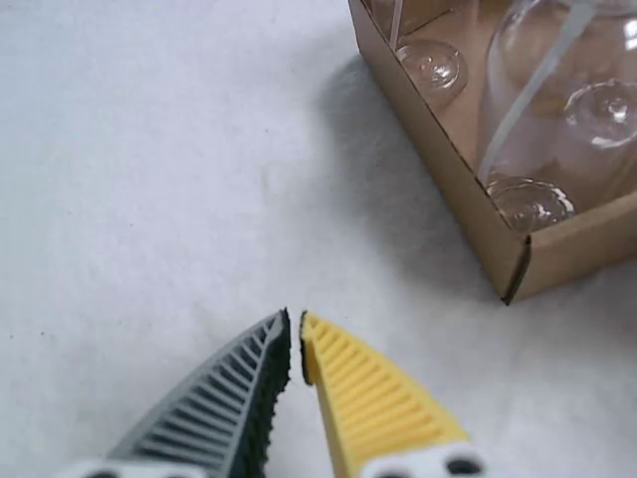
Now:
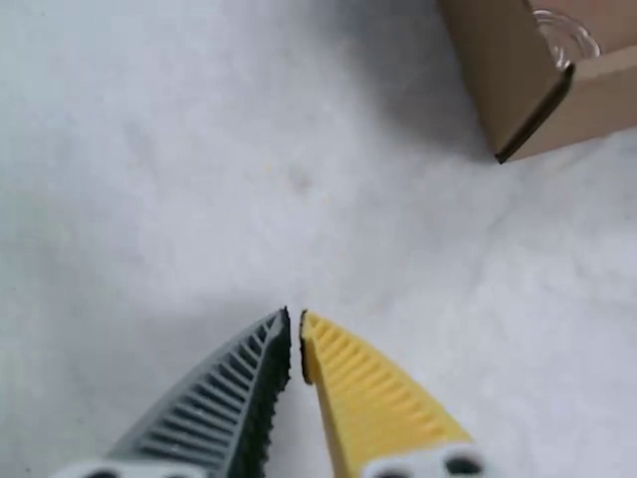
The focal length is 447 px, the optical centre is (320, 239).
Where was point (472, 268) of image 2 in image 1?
[500, 402]
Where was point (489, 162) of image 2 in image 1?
[498, 305]
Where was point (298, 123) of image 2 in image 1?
[331, 287]
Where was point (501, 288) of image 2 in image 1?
[530, 419]
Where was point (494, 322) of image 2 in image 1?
[530, 454]
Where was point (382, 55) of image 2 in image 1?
[393, 225]
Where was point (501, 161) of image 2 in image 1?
[507, 303]
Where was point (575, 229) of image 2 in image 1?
[588, 357]
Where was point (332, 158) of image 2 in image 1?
[363, 313]
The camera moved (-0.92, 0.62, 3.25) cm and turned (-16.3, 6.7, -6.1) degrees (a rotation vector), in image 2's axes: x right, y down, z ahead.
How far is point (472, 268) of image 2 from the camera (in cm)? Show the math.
Same point in image 1: (500, 402)
Lens distortion: small
With the camera's turn undone = (500, 402) rotated by (16.3, -6.7, 6.1) degrees = (423, 279)
Shift in x = 423 - 472 = -49 px
Pixels from centre = 423 - 320 = 103 px
Depth = (focal length * move right - pixels from centre * move ahead) / shift = (447 * (-0.92) - 103 * 3.25) / (-49) = (-411.24 - 334.75) / (-49) = -745.99 / (-49) = 15.2 cm
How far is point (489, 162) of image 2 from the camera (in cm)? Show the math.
Same point in image 1: (498, 305)
Lens distortion: small
With the camera's turn undone = (498, 305) rotated by (16.3, -6.7, 6.1) degrees = (438, 192)
Shift in x = 438 - 489 = -51 px
Pixels from centre = 438 - 320 = 118 px
Depth = (focal length * move right - pixels from centre * move ahead) / shift = (447 * (-0.92) - 118 * 3.25) / (-51) = (-411.24 - 383.5) / (-51) = -794.74 / (-51) = 15.6 cm
